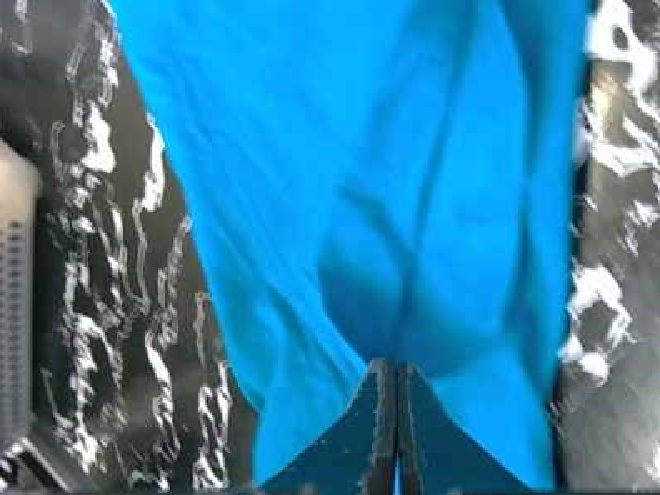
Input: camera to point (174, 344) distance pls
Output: 0.409 meters.
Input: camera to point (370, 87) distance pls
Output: 0.245 meters.
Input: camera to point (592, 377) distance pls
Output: 0.228 meters.
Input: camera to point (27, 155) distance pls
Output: 0.471 meters.
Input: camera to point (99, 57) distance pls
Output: 0.385 meters.
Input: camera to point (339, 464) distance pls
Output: 0.086 meters.
